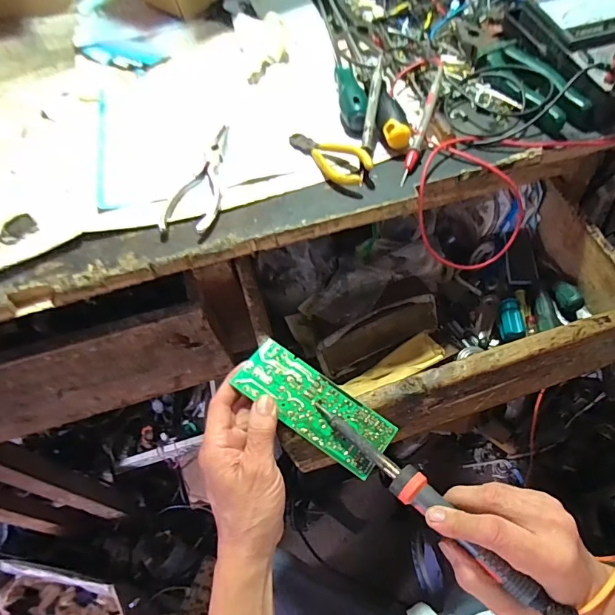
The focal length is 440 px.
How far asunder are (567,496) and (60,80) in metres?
1.118

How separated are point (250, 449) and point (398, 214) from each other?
251 millimetres

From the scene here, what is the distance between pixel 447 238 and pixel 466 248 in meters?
0.029

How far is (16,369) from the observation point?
17.89 inches

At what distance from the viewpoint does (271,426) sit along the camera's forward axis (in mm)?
351

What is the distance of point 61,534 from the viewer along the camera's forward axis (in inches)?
37.48

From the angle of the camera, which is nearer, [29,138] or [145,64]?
[29,138]

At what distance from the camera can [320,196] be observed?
16.86 inches

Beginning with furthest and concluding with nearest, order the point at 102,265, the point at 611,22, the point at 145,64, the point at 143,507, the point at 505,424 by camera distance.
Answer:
the point at 143,507
the point at 505,424
the point at 145,64
the point at 611,22
the point at 102,265

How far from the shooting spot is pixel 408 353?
20.04 inches

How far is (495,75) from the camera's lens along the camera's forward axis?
481 mm

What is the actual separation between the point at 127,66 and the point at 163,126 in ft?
0.439

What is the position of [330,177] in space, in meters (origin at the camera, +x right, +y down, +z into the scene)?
(0.025, -0.117, 0.431)

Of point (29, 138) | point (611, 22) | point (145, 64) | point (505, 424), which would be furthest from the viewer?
point (505, 424)

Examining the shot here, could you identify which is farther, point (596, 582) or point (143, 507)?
point (143, 507)

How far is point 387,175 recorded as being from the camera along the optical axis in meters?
0.435

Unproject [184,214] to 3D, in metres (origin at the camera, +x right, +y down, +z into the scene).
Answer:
(-0.106, -0.078, 0.427)

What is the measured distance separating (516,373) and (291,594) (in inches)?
14.40

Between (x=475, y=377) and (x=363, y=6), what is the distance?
1.641ft

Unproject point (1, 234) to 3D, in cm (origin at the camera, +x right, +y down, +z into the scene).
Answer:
(-26.6, -5.9, 44.1)

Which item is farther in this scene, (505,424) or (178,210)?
(505,424)

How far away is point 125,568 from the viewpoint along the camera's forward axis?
0.926m

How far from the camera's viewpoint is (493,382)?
41.6cm
